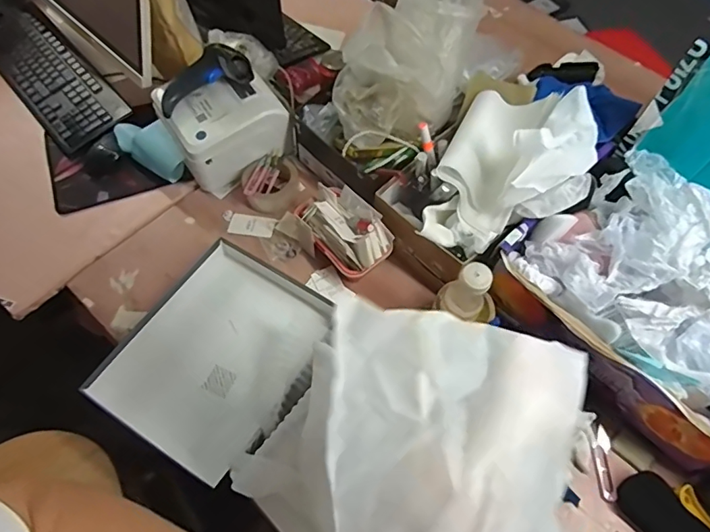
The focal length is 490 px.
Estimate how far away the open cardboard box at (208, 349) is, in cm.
72.8
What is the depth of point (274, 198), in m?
0.87
